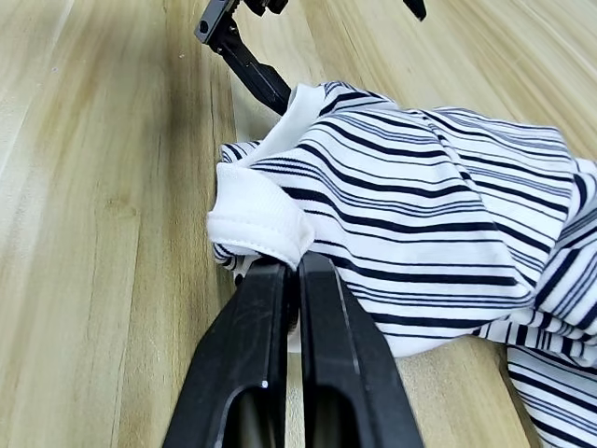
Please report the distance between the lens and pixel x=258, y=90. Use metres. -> Around 0.196 metres
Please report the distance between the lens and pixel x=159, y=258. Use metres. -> Around 0.163 metres
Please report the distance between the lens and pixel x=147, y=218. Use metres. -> Around 0.174 metres
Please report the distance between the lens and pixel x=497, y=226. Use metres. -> Around 0.132 metres
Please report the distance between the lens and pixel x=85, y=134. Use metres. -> Around 0.198 metres
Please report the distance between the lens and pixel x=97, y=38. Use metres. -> Around 0.248 metres
